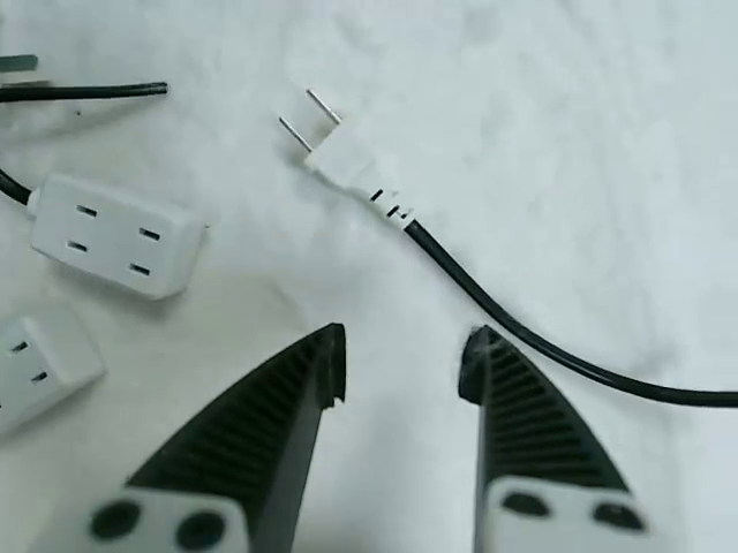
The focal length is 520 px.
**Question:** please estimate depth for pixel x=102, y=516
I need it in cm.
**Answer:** 7.2 cm

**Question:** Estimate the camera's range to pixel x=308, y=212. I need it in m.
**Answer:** 0.183 m

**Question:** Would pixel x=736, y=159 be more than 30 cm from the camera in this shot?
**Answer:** no

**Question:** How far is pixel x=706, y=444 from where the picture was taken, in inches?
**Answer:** 6.7 in

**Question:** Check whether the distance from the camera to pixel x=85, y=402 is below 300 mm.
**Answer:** yes

